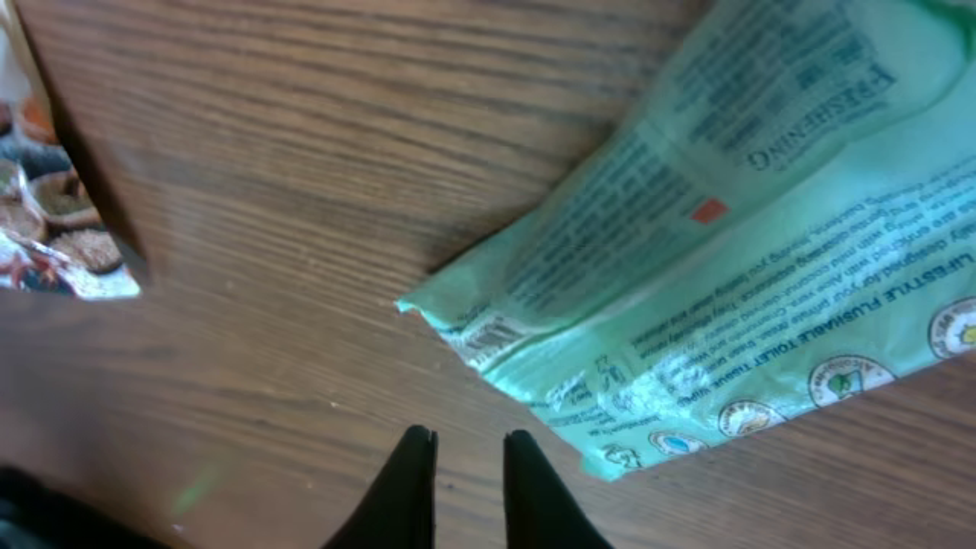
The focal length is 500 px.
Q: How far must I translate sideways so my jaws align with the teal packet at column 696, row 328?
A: Right: 1.6 inches
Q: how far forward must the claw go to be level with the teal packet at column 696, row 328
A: 0.5 inches
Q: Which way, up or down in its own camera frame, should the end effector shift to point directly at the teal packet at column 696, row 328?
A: Up
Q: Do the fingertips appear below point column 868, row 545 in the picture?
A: No
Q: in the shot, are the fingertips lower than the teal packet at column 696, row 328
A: Yes
